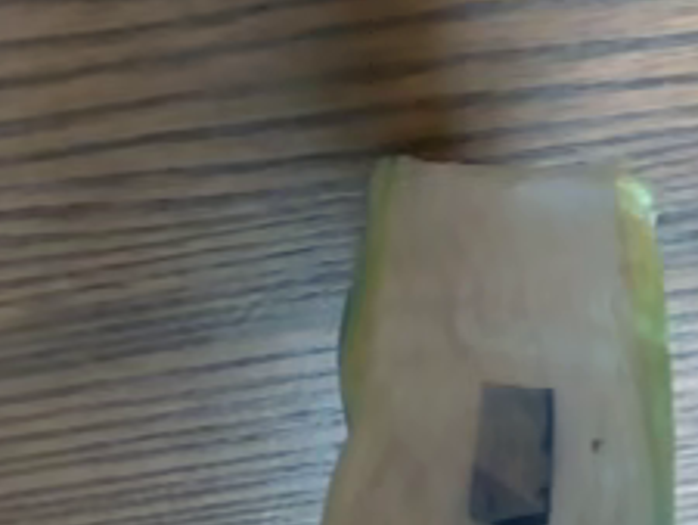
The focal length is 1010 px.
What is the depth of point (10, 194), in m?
0.15
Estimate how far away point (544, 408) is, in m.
0.08
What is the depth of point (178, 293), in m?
0.15
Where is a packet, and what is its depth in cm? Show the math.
Position in the image: (497, 439)
Opposite edges: (333, 484), (671, 484)
Size in the image = 671 − 333 = 338 px
Real size ≈ 2.6 cm
Distance from the camera = focal length × real size ÷ size in the image = 1010 × 2.6 ÷ 338 = 7.8 cm
